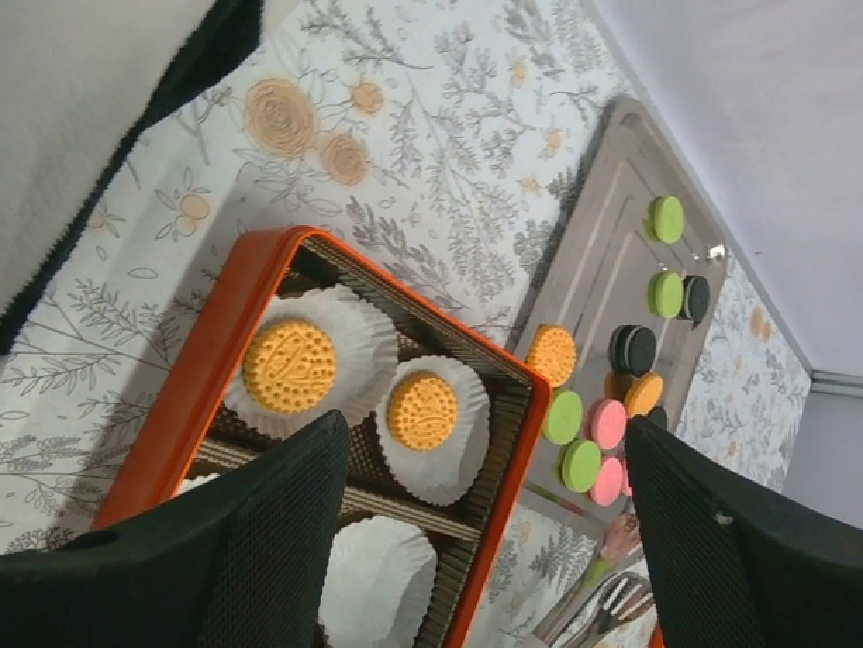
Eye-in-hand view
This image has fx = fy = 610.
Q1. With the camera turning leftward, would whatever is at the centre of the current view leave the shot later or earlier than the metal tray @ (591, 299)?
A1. later

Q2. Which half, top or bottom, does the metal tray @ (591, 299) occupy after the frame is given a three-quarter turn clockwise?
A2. top

